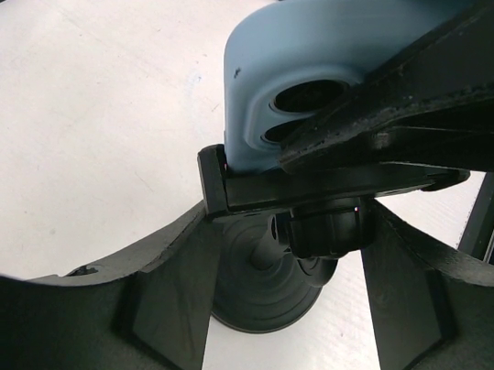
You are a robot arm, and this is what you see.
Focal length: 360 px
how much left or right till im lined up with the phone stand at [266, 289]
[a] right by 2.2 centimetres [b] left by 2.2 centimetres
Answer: b
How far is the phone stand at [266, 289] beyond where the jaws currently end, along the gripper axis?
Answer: 2.1 centimetres
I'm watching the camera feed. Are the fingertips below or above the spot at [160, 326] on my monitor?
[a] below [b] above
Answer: b
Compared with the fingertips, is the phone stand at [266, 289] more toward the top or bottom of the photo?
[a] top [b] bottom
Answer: b
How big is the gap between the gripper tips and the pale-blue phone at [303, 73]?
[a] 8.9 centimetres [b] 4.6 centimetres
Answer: a
